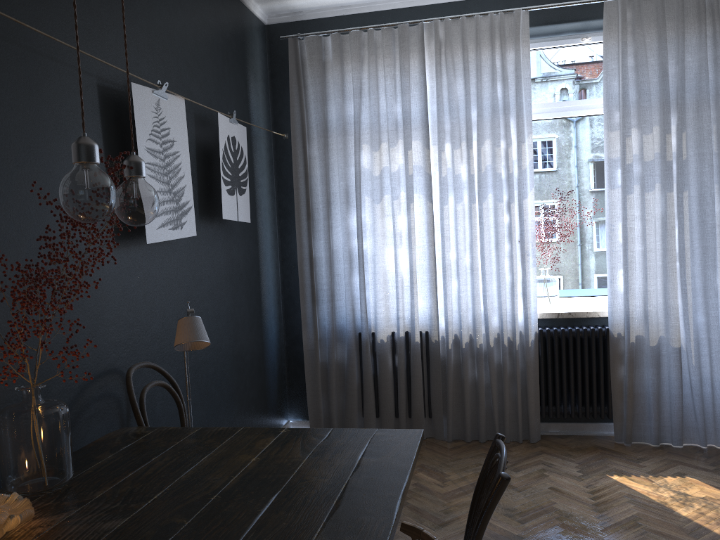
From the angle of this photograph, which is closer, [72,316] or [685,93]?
[72,316]

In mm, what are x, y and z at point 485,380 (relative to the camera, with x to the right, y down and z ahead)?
(834, 665, 4142)

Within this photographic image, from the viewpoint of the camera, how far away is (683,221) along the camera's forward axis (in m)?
3.79

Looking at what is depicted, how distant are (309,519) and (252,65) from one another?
3.42 meters

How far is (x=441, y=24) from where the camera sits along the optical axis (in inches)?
159

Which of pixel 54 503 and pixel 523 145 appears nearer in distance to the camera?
pixel 54 503

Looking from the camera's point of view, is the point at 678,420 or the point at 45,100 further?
the point at 678,420

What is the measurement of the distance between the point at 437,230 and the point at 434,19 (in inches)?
53.7

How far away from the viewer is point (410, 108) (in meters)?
4.10

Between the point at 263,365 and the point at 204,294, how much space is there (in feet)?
3.20

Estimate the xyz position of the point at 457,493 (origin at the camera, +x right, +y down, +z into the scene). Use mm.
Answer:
(521, 1140, 3333)

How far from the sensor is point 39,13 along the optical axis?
2.15 metres

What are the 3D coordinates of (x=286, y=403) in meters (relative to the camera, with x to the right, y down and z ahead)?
(-0.54, 0.91, 4.59)

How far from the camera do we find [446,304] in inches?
162

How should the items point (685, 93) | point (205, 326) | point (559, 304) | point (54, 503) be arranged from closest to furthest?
point (54, 503), point (205, 326), point (685, 93), point (559, 304)

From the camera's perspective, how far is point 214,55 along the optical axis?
11.7ft

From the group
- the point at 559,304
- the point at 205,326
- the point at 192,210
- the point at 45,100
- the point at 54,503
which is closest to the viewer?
the point at 54,503

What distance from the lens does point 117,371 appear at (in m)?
2.52

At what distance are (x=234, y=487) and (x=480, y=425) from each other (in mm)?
2736

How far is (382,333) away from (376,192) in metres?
0.96

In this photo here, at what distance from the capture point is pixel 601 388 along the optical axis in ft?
13.2

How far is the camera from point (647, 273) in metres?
3.86

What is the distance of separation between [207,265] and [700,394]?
120 inches
